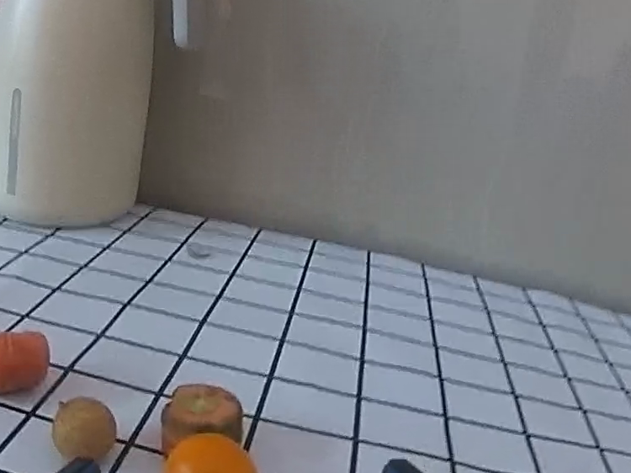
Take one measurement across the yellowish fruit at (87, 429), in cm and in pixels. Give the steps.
Real span ≈ 2.5 cm
Endpoints: (52, 427), (117, 431)
Span in pixels = √((117 - 52)² + (431 - 427)²) = 65 px
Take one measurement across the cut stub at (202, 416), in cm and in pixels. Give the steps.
Real span ≈ 3.3 cm
Endpoints: (161, 421), (243, 412)
Span in pixels = √((243 - 161)² + (421 - 412)²) = 82 px
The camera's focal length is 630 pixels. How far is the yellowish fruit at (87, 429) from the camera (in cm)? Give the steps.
Depth = focal length · real span / span in pixels = 630 · 2.5 / 65 = 24.2 cm
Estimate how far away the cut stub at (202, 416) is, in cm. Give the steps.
Depth = focal length · real span / span in pixels = 630 · 3.3 / 82 = 25.4 cm
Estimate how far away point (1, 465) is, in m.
0.230
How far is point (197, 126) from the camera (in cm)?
52.3
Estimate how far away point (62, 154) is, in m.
0.433
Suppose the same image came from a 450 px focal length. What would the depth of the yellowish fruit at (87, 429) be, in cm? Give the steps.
Depth = focal length · real span / span in pixels = 450 · 2.5 / 65 = 17.3 cm
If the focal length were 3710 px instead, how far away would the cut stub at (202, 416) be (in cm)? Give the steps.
Depth = focal length · real span / span in pixels = 3710 · 3.3 / 82 = 149.3 cm
